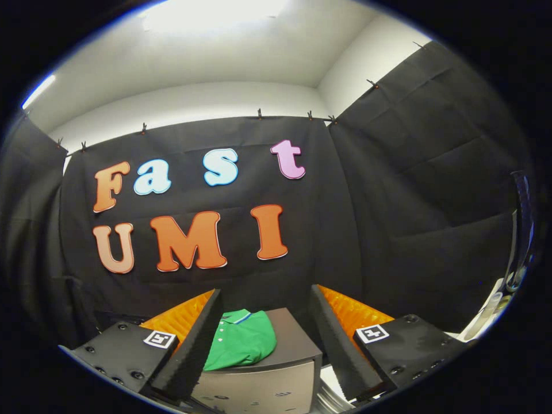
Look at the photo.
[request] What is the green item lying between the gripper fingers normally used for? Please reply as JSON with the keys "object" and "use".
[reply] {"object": "green collared shirt", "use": "worn as clothing on the upper body"}
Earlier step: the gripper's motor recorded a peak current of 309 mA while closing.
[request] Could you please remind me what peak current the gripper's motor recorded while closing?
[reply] The motor recorded a peak current of 309 mA.
[request] Would you say the spot at (328,233) sits under 600 mm away from the camera? (yes/no)
[reply] No
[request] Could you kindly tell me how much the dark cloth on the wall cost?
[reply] I'm sorry, but I can't tell the cloth's price from a photo.
[request] Depth estimate for the point seen at (288,339), please.
[reply] 458 mm
[request] The point seen at (288,339) is how far from the spot at (279,226)?
[reply] 707 mm
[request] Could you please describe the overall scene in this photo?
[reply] This is a wide, fisheye view of a room with dark cloth hung around the walls and colourful letters fixed to the cloth. Two gripper fingers with orange parts reach in from the bottom, and between them a folded green garment rests on a piece of furniture with drawers. Bright lights shine from the pale ceiling above.
